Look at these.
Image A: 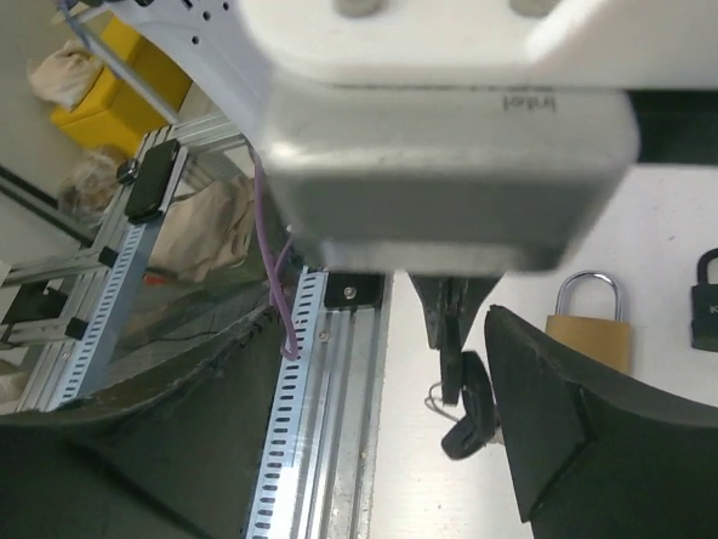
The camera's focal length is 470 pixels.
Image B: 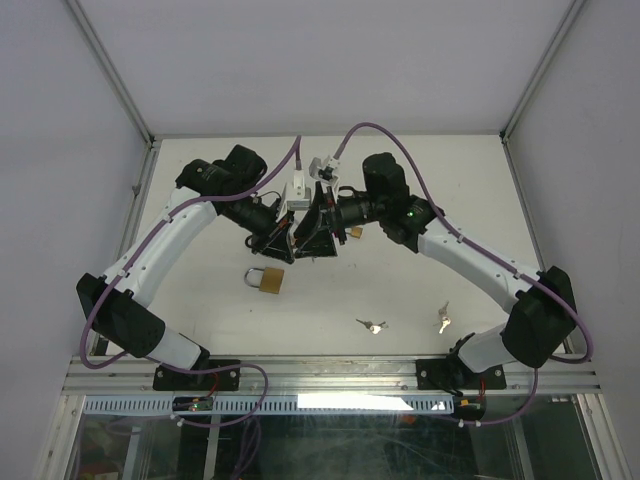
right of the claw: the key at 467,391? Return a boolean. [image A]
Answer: true
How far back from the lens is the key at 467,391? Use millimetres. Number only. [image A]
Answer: 151
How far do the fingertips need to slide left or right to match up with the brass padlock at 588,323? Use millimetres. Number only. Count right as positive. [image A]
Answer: 172
